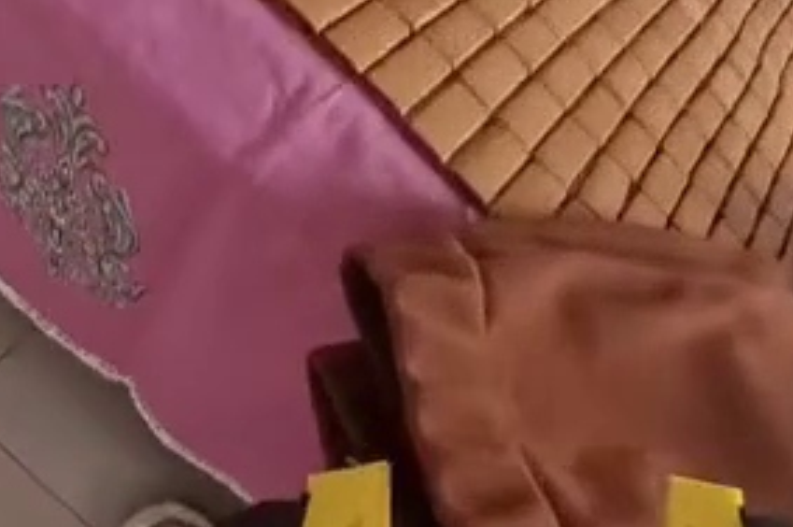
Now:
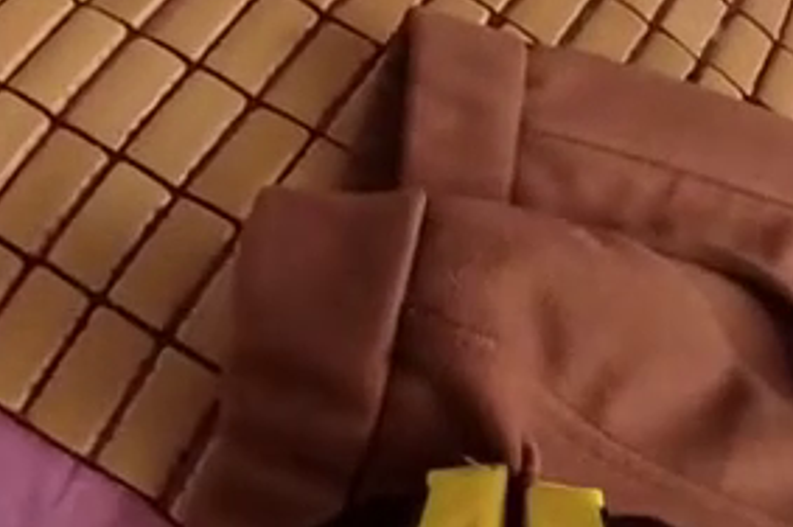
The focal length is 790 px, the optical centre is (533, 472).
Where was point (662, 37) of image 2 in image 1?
[669, 13]
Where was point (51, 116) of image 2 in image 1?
out of view
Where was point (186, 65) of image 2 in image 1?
out of view
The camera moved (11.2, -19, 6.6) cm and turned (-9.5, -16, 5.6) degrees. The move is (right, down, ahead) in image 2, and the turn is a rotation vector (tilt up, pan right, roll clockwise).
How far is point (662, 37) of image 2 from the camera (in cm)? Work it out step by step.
Same point in image 1: (669, 13)
Lens distortion: too large to triangulate
Depth ≈ 28.4 cm
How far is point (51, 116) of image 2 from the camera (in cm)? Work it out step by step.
Same point in image 1: out of view, so can't triangulate
Depth ≈ 20.3 cm
